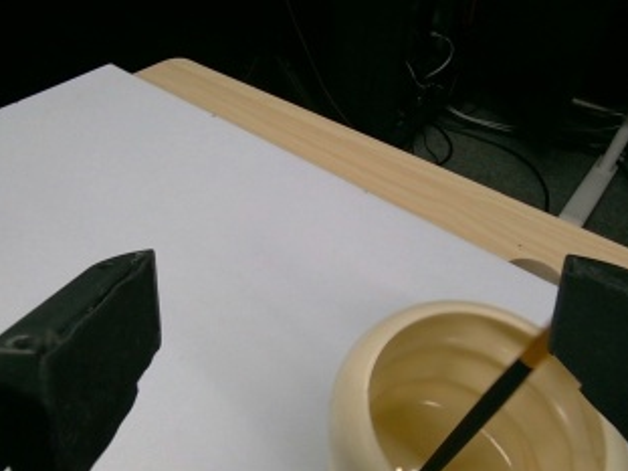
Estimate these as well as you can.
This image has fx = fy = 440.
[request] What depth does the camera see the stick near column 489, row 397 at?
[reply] 17.5 cm
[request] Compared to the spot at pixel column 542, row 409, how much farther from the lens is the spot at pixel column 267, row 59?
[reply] 121.0 cm
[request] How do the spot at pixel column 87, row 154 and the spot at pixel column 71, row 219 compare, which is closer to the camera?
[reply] The spot at pixel column 71, row 219
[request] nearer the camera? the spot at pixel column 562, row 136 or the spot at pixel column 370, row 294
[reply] The spot at pixel column 370, row 294
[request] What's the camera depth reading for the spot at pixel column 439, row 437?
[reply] 22.7 cm
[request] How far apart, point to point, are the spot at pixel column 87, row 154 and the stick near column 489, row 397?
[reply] 41.1 cm
